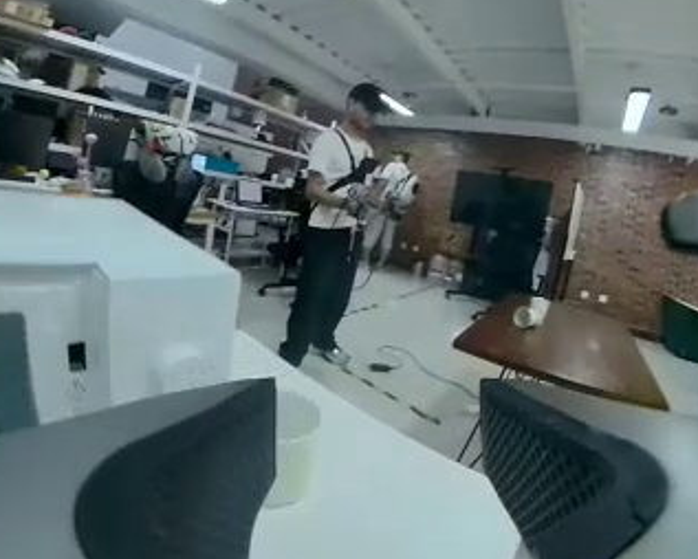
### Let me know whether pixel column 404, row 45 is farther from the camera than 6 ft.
yes

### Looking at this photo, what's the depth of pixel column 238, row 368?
1.9 ft

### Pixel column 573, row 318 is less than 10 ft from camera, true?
yes

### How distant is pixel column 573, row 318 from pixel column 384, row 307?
7.2 ft

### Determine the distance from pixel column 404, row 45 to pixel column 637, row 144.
10.9 ft

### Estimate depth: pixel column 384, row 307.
11.2 ft

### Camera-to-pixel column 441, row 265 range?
16.1 ft

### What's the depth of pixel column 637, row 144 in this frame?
10.3 ft

